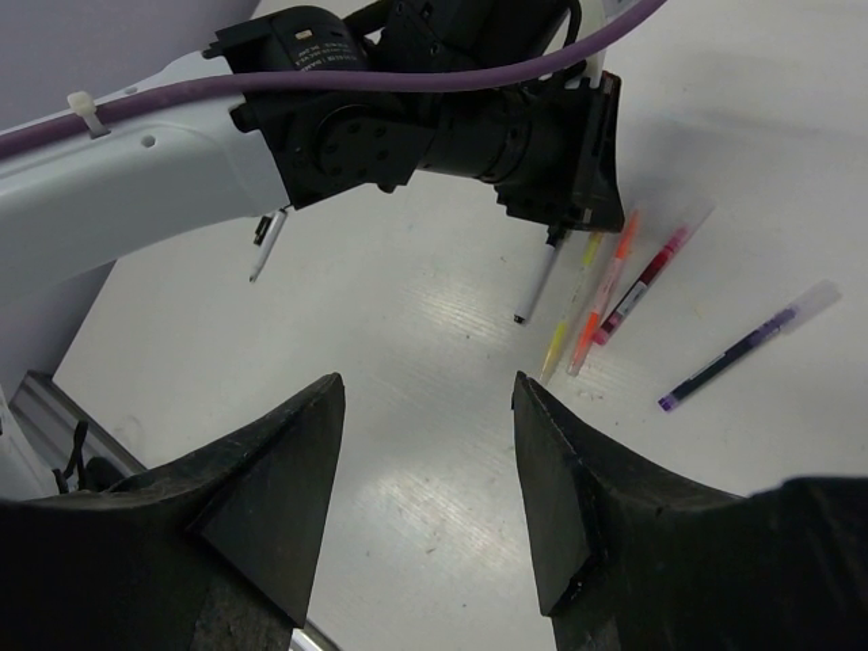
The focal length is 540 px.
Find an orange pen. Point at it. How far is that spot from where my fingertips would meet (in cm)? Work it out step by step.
Where the fingertips would meet: at (425, 389), depth ≈ 14.9 cm
Orange pen: at (613, 274), depth ≈ 43.0 cm
Forward = object depth - fingertip depth = 43.0 - 14.9 = 28.1 cm
Right of the fingertips ≈ 14.2 cm
Down from the fingertips ≈ -5.7 cm
Total distance = √(forward² + right² + down²) = √(28.1² + 14.2² + (-5.7)²) = 32.0 cm
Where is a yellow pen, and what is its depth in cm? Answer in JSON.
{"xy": [567, 319], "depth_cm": 43.9}
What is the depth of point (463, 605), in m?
0.414
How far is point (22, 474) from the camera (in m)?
0.360
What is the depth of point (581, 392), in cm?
41.9
